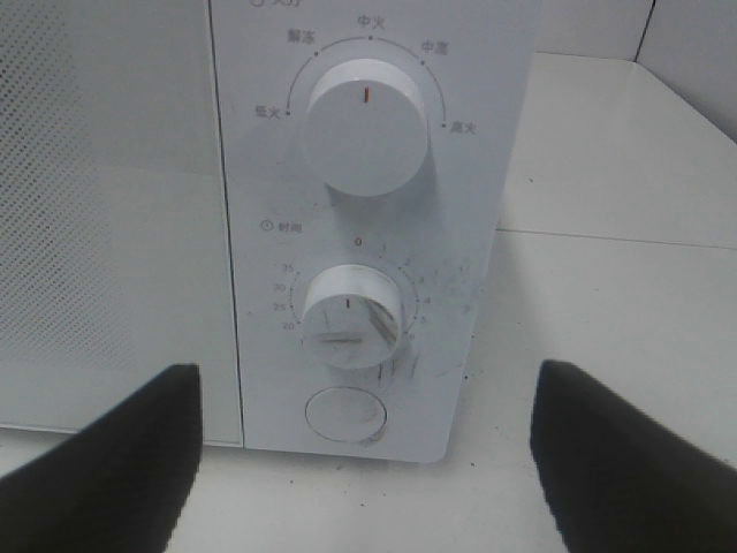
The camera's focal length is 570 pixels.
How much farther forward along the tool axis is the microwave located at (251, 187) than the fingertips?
8.9 cm from the fingertips.
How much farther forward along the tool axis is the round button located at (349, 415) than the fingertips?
11.0 cm from the fingertips.
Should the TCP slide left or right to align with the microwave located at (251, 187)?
Looks like left.
